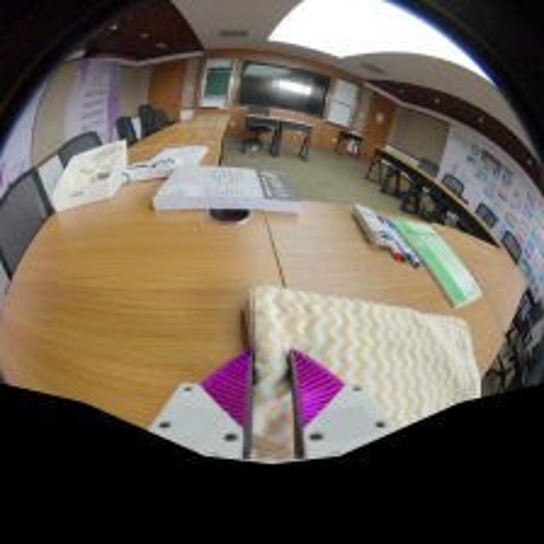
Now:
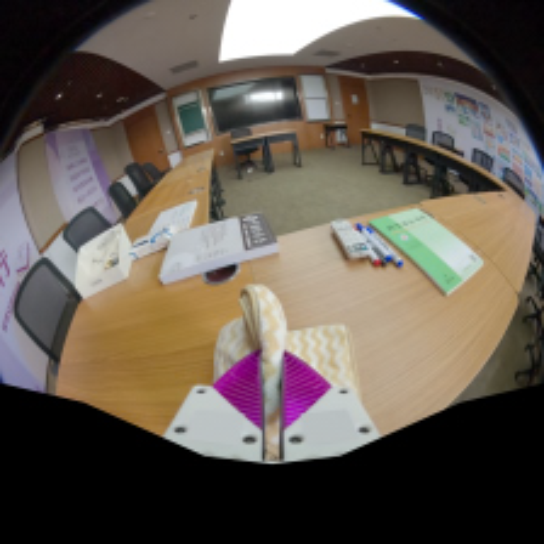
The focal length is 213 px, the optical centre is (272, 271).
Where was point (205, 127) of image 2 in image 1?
[226, 95]
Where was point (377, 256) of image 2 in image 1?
[399, 250]
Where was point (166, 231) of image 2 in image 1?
[170, 161]
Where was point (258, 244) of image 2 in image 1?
[279, 197]
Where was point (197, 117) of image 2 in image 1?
[223, 84]
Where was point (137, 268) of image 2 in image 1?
[125, 191]
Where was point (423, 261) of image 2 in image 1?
[436, 270]
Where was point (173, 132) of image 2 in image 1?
[195, 90]
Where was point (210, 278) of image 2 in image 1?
[214, 216]
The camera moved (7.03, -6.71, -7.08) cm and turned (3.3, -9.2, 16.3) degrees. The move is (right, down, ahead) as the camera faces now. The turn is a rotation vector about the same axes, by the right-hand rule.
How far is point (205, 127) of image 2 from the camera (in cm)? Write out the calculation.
Same point in image 1: (226, 95)
Lens distortion: too large to triangulate
Estimated depth ≈ 428.2 cm
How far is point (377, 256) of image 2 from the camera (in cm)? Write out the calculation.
Same point in image 1: (399, 250)
Lens distortion: too large to triangulate
Estimated depth ≈ 39.9 cm
